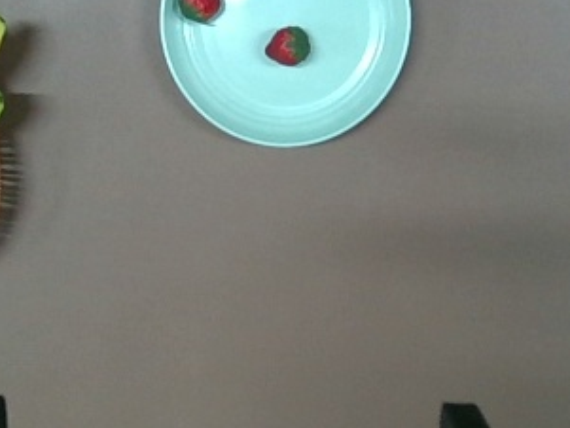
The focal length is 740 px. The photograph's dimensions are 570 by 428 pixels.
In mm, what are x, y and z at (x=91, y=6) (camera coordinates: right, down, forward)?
(-160, -173, 597)

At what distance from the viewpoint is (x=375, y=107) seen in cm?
59.1

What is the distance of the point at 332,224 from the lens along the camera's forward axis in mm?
641

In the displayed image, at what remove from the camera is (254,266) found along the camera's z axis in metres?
0.651

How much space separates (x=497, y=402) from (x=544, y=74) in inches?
11.69

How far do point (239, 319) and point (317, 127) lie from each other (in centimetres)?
18.8

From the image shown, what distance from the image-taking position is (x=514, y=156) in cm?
62.3

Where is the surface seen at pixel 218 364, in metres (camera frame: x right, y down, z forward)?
(-0.060, 0.136, 0.676)

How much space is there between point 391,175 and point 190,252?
0.615 ft

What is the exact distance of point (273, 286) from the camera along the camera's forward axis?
2.153 ft

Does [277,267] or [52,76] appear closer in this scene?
[52,76]

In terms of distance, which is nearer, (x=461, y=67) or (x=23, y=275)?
(x=461, y=67)

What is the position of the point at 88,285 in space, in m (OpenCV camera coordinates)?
(-0.176, 0.063, 0.658)

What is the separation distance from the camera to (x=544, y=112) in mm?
614

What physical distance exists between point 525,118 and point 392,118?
111 mm

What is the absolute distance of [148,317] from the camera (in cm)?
66.5

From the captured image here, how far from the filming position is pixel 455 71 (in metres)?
0.606

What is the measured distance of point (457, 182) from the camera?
0.630 metres

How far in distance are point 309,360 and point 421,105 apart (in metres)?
0.249

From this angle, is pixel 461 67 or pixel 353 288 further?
pixel 353 288

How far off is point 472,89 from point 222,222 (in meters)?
0.240
